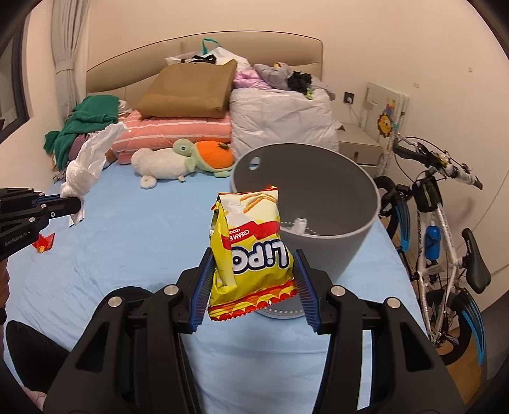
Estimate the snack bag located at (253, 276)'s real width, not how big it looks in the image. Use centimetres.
About 4.1 centimeters
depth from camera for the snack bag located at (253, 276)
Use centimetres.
About 10.3 centimeters
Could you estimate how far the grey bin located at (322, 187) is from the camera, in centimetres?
About 37.4 centimeters
